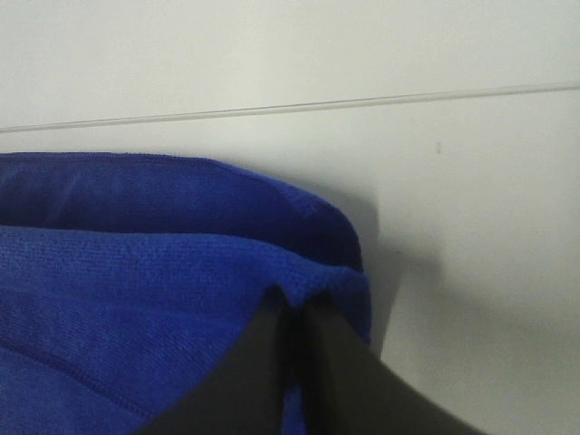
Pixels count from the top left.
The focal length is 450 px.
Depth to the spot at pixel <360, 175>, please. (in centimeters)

~15.7 centimeters.

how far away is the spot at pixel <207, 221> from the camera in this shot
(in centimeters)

~17.1 centimeters.

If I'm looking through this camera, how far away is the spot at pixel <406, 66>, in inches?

~6.1 inches.

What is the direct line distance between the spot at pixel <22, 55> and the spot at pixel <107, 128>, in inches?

~3.3 inches.

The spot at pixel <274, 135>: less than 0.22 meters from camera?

Yes.

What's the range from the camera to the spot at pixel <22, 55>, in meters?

~0.249 meters.

